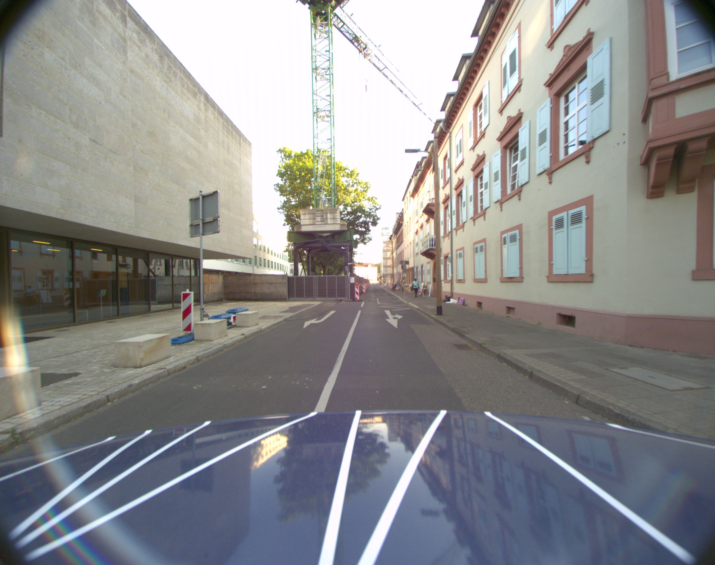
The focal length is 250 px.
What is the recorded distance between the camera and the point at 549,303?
7150 millimetres

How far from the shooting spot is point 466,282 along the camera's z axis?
44.3 feet

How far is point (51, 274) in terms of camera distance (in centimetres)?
2321

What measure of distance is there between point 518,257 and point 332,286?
13.4 meters

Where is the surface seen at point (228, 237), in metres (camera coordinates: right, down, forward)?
(-7.05, -2.58, 13.56)

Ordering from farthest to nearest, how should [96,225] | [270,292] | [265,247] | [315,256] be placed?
[265,247] → [315,256] → [270,292] → [96,225]

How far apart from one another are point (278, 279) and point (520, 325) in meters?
16.3

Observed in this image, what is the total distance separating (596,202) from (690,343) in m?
3.12

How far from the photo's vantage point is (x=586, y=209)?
19.2 ft

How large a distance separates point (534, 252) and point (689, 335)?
12.8 ft

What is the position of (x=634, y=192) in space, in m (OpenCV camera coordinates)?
(5.31, -1.78, 4.84)

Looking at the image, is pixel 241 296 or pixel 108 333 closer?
pixel 108 333

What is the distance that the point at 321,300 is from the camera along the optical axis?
2033 centimetres

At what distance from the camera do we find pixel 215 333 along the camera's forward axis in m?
6.58

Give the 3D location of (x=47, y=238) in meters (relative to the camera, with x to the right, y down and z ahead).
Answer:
(-9.37, -1.42, 7.54)

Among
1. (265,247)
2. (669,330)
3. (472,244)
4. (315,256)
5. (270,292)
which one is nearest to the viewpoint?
(669,330)

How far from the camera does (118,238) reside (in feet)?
25.4

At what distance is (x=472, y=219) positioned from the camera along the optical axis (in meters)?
12.4

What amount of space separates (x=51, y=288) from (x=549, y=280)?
1454 inches

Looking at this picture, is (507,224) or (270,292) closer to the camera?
(507,224)

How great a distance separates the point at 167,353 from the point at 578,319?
9.31m

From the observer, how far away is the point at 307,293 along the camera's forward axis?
1969cm

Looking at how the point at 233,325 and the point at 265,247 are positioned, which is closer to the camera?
the point at 233,325
